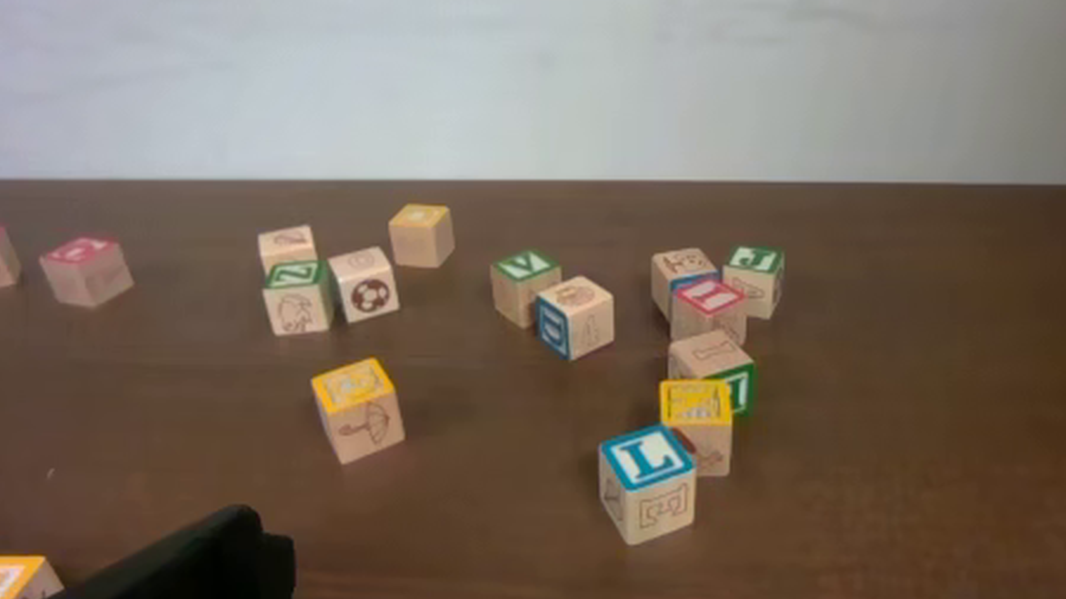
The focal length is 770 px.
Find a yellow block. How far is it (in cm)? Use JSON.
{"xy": [356, 382], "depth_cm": 34.7}
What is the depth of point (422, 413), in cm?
37.2
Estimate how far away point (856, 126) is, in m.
0.599
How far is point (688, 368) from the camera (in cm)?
35.6
